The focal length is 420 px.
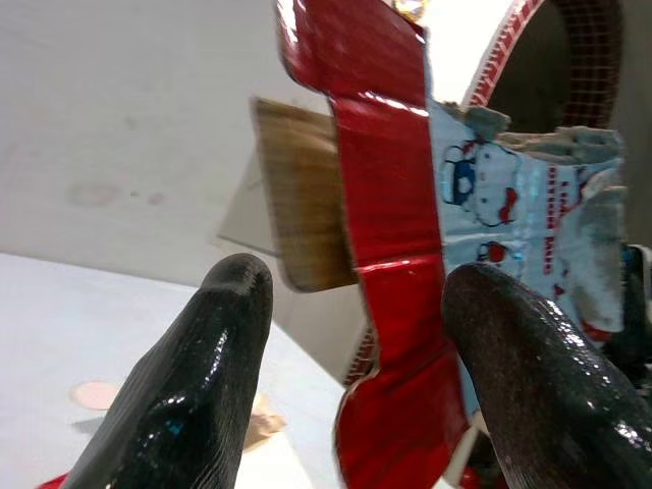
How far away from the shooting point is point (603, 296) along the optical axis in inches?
6.90

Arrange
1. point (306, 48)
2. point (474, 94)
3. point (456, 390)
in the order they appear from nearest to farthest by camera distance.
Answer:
1. point (306, 48)
2. point (456, 390)
3. point (474, 94)

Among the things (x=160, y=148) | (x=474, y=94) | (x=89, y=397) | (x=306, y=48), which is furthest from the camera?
(x=474, y=94)

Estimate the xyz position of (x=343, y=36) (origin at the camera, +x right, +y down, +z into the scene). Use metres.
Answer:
(0.003, -0.050, 0.099)

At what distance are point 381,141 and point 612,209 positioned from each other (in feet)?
0.401

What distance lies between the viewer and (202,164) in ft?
2.862

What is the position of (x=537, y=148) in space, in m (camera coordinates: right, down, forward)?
(0.081, -0.037, 0.162)

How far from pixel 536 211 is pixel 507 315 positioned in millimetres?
96

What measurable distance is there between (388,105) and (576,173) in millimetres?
100

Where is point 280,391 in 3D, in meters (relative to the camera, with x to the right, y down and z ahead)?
(-0.073, 0.215, 0.598)

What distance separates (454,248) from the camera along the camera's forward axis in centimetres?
12.7

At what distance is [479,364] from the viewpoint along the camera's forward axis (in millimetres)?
85

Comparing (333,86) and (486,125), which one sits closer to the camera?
(333,86)

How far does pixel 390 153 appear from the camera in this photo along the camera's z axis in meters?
0.110

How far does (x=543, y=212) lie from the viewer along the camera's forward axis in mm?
159

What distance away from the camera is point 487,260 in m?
0.141

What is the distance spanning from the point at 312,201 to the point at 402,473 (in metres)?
0.072

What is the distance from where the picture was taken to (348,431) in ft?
0.311

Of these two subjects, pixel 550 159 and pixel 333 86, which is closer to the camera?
pixel 333 86

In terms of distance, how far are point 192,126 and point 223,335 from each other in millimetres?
872

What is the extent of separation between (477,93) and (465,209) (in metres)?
1.124

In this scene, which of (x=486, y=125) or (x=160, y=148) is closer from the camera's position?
(x=486, y=125)

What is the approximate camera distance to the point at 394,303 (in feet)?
0.346
